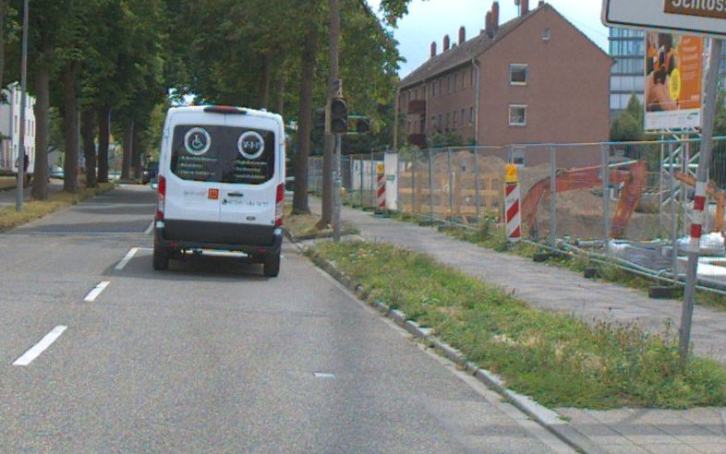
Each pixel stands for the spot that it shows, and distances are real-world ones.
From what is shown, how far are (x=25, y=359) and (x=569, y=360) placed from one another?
14.1ft

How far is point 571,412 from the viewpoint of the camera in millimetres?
10249

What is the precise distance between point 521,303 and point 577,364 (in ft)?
21.8

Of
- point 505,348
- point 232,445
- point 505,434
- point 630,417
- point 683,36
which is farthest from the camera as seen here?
point 505,348

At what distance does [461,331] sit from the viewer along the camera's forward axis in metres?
14.6

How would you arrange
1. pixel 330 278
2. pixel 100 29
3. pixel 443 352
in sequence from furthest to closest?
pixel 100 29
pixel 330 278
pixel 443 352

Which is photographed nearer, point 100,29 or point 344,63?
point 344,63

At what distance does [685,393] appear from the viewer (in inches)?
421

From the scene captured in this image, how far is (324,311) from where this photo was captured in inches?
719

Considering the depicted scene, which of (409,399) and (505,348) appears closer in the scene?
(409,399)

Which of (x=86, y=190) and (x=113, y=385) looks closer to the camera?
(x=113, y=385)

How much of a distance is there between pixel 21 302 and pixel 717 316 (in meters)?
7.98

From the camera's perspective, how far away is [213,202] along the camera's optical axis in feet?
72.3

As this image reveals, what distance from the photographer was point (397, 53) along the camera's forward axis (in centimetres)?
4504

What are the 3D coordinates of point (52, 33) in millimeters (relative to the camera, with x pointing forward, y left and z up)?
(50637, 10703, 6350)

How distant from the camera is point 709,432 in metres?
9.78

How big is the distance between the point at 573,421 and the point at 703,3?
3.15 metres

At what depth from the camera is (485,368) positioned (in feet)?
40.4

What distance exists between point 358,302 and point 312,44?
82.6 ft

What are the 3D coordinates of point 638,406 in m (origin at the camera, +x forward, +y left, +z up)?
(10.56, -1.91, -1.19)

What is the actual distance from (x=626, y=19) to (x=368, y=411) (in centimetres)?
335

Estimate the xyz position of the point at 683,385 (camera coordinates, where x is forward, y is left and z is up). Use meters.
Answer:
(10.72, -2.25, -1.06)

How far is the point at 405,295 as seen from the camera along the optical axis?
1812 cm
